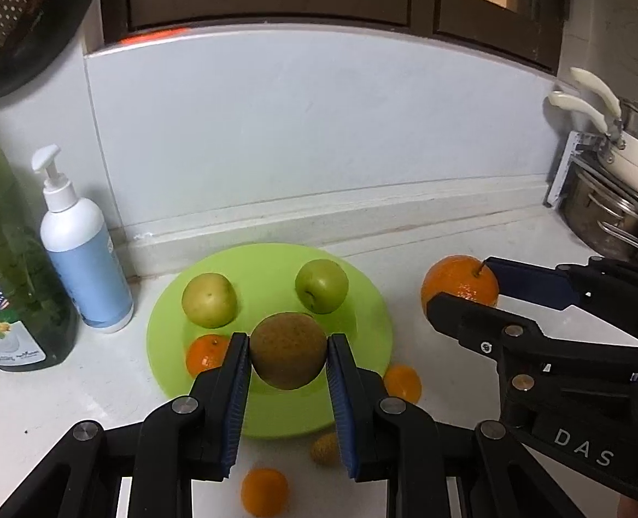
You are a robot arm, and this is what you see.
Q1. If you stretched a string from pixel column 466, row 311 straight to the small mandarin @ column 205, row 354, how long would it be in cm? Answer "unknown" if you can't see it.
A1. 18.7

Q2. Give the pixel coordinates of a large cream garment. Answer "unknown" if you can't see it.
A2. unknown

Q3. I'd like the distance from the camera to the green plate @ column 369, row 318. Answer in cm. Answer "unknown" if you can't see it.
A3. 30.6

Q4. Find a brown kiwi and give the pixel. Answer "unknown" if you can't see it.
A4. column 288, row 349

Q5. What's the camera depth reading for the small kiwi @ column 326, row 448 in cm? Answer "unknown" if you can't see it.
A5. 20.4

